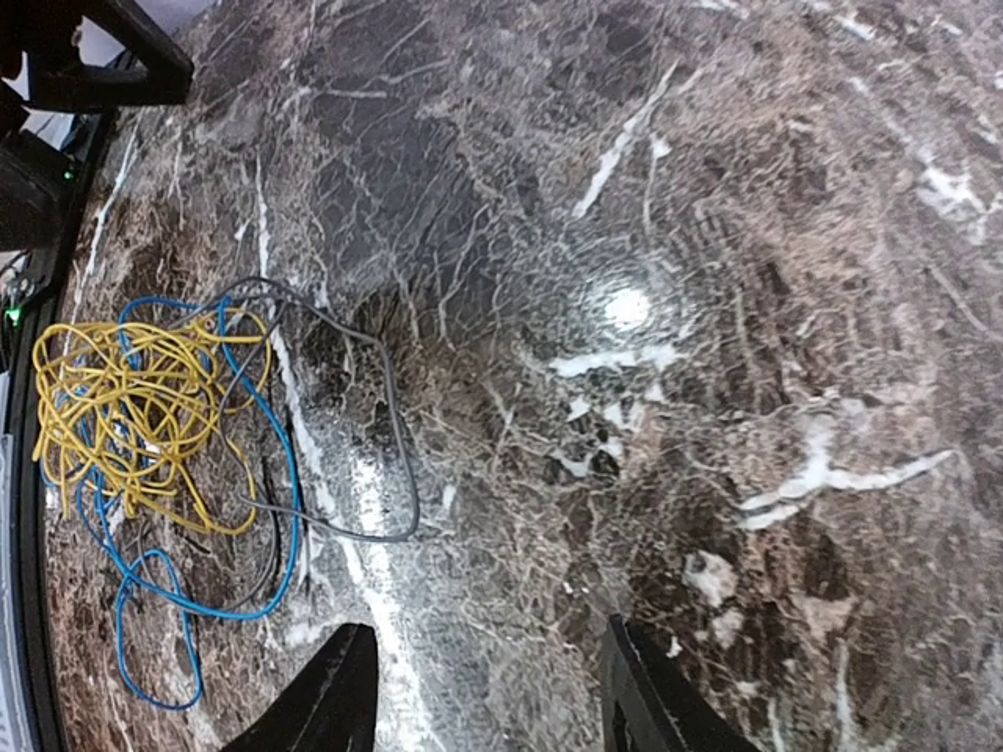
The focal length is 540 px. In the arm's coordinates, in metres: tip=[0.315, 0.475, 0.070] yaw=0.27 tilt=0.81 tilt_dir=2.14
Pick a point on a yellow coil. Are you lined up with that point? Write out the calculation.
Yellow coil: at (151, 415)
Going straight down, the gripper lands at: (545, 614)
Gap right in the picture ~ -0.174 m
Gap up in the picture ~ 0.069 m
Picture right, in the arm's axes = (cos(yaw), sin(yaw)) = (cos(0.27), sin(0.27)) = (0.964, 0.267)
Picture up, in the arm's axes = (-sin(yaw), cos(yaw)) = (-0.267, 0.964)
Move = gap right * picture right + gap up * picture up = -0.174 * (0.964, 0.267) + 0.069 * (-0.267, 0.964) = (-0.186, 0.020) m
Goal = tip + move = (0.315, 0.475) + (-0.186, 0.020) = (0.129, 0.495) m
Distance to move = sqrt((-0.186)**2 + 0.020**2) = 0.187 m
Lined up (within 0.02 m)? 0.187 >= 0.02, so no
